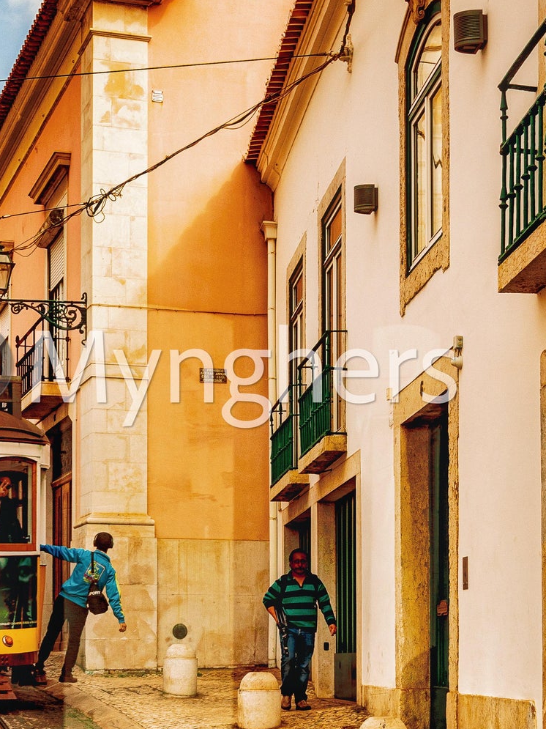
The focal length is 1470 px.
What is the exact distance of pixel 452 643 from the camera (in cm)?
929

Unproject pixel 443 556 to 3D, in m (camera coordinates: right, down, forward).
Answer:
(1.24, 1.40, 10.76)

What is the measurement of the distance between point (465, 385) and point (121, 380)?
948 cm

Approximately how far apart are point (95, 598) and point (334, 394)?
304cm

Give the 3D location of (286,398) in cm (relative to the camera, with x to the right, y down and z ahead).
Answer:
(16, 39, 1708)

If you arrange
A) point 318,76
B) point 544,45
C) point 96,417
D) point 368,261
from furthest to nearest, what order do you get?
point 96,417 > point 318,76 > point 368,261 > point 544,45

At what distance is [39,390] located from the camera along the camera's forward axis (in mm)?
19702

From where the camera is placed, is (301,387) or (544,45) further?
(301,387)

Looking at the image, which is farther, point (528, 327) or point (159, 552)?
point (159, 552)

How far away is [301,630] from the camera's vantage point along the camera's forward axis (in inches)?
507

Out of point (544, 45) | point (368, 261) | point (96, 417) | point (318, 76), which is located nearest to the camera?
point (544, 45)

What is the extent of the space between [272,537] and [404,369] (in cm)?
767

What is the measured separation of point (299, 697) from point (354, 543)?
147 centimetres

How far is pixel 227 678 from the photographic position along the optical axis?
1698 cm

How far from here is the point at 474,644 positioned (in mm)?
8797

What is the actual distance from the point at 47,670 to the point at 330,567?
14.2 feet

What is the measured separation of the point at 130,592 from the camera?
1761cm

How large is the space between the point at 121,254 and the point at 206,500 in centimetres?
325

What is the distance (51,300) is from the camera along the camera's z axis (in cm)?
2094

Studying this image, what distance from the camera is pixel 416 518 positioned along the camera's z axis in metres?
10.9

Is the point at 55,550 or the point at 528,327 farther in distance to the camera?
the point at 55,550

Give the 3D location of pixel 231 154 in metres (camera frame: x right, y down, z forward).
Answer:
(-0.54, -2.75, 19.30)

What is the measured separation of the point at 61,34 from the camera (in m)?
19.6
